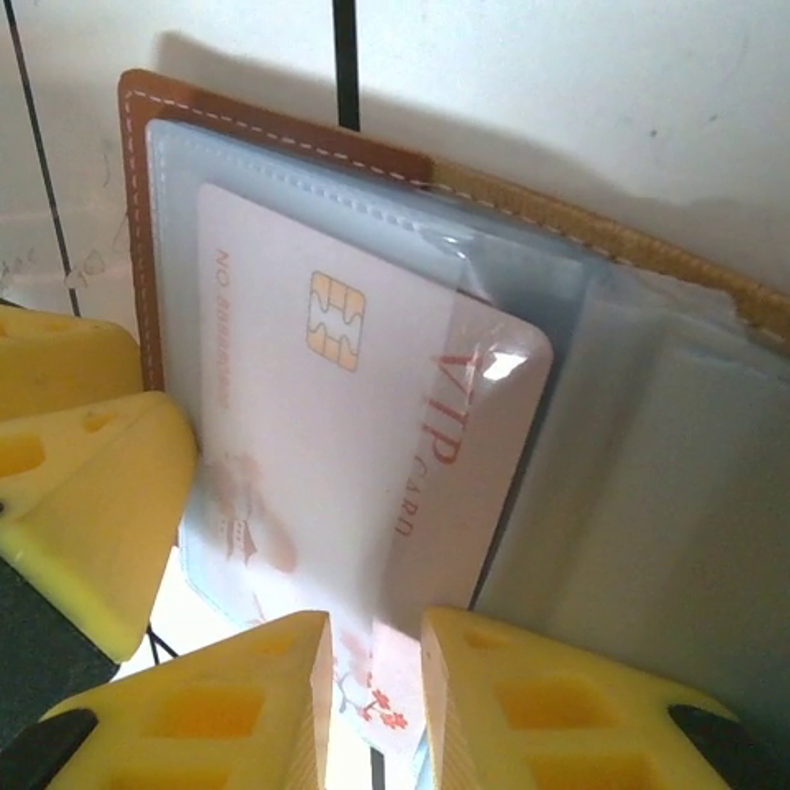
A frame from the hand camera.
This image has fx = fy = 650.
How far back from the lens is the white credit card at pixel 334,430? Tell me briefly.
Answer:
Somewhere near 3.5in.
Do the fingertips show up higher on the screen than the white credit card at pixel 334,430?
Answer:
No.
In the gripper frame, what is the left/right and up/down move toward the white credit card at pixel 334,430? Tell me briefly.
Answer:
Translate 0.2in left and 1.1in up.
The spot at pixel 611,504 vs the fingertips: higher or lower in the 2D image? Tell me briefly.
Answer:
In the 2D image, the spot at pixel 611,504 appears higher than the fingertips.
